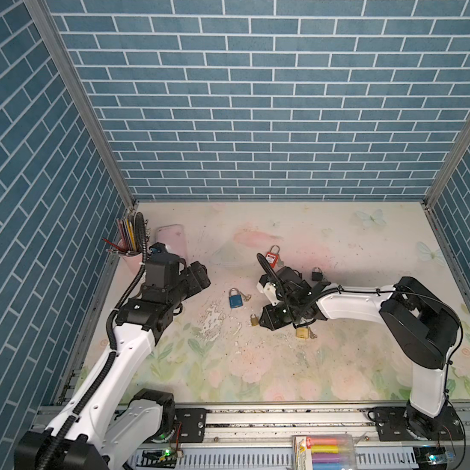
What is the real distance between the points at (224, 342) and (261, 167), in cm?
61.2
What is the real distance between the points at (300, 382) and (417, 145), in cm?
85.5
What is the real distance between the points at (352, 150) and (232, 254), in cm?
54.9
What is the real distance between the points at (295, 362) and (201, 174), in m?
0.723
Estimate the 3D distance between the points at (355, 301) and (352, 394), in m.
0.357
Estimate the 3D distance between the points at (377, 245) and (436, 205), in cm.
34.7
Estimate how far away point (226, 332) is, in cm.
89.2
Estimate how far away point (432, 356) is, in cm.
47.8
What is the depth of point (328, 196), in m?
1.274
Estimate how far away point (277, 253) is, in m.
1.067
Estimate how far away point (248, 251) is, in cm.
108.1
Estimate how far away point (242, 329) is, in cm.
89.9
